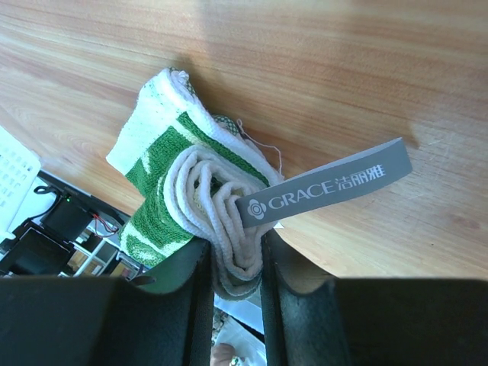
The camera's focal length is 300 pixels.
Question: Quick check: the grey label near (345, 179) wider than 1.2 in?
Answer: no

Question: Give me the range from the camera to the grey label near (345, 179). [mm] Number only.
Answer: 94

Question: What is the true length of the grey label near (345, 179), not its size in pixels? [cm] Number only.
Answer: 5.8

